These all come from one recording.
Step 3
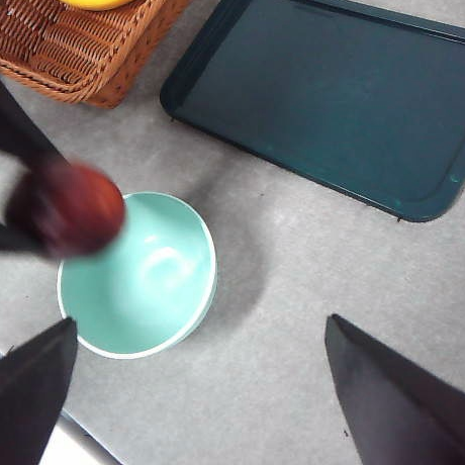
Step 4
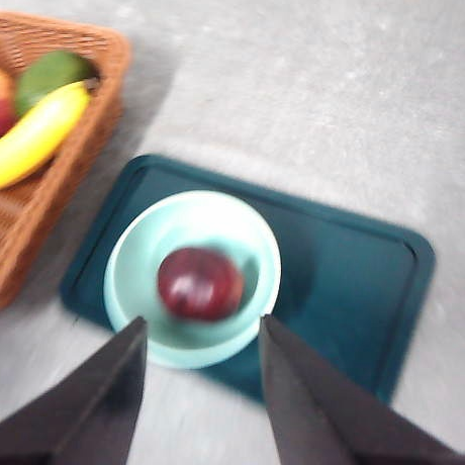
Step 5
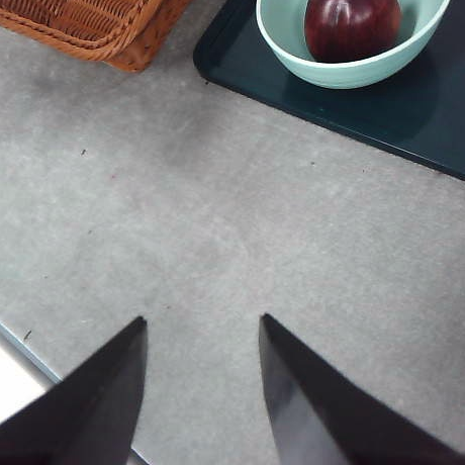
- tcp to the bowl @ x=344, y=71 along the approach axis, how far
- 18.8 cm
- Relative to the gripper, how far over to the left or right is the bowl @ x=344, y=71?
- 8.7 cm right
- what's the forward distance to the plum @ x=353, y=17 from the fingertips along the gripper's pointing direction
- 21.1 cm
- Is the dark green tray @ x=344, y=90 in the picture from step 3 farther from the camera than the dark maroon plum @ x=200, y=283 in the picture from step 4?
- yes
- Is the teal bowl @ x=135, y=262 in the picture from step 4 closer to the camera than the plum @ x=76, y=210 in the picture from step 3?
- no
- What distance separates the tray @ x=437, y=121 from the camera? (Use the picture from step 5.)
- 30.0 cm
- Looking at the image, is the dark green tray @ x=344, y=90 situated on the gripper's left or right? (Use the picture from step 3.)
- right
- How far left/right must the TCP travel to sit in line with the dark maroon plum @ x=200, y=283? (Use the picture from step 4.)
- 0.1 cm left
